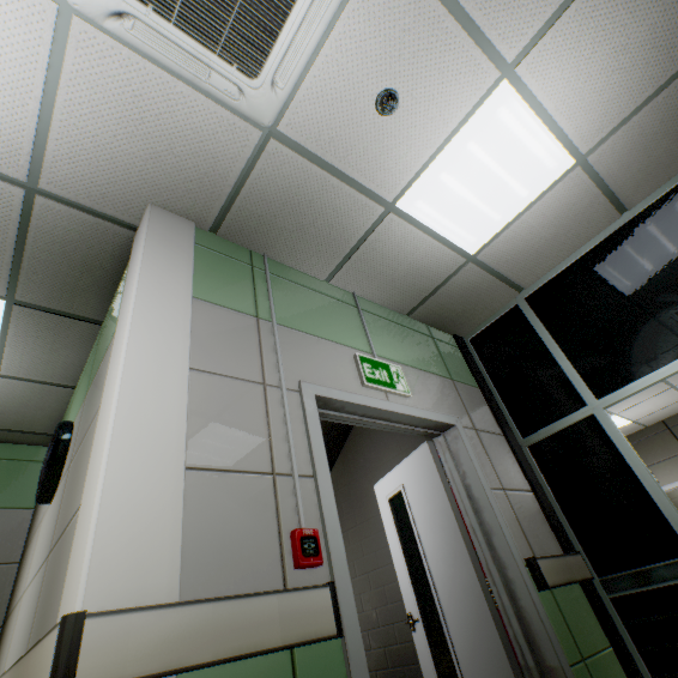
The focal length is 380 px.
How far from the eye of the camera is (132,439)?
1.45m

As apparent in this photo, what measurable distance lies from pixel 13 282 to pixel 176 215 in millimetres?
1287

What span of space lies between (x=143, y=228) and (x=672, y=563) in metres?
4.00

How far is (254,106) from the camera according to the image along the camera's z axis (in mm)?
2037

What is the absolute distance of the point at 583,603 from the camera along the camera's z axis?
2.70 meters

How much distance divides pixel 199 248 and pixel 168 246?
24 centimetres

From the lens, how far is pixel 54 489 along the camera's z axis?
2541mm

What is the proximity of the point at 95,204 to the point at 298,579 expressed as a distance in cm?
237

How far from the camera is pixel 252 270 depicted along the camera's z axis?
8.74ft

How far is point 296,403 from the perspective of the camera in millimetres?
2152

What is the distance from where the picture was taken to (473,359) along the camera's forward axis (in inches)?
161

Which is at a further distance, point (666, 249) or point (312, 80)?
point (666, 249)

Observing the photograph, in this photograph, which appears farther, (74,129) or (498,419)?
(498,419)

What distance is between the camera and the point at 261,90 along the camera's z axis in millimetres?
1986

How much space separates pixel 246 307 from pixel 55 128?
1.35m

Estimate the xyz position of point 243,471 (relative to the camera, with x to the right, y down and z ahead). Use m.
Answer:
(-0.43, 0.59, 1.70)

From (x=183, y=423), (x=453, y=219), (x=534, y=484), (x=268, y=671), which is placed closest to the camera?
(x=268, y=671)

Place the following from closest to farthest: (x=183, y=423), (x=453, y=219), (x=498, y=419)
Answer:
(x=183, y=423) → (x=453, y=219) → (x=498, y=419)

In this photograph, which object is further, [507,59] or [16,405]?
[16,405]

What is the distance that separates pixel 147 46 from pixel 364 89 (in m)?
1.11

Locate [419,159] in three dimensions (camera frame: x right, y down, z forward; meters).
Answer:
(0.53, -1.18, 2.55)

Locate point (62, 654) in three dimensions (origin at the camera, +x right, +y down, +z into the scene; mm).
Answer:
(-736, 840, 997)

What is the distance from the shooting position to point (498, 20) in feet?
6.68
